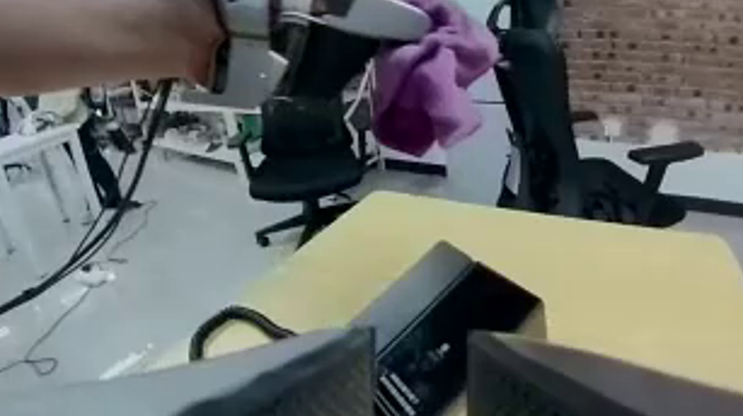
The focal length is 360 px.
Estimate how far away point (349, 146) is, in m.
1.858
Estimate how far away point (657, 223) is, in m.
1.041
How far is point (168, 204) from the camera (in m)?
2.391
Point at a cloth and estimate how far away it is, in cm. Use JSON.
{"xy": [427, 76], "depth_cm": 22.9}
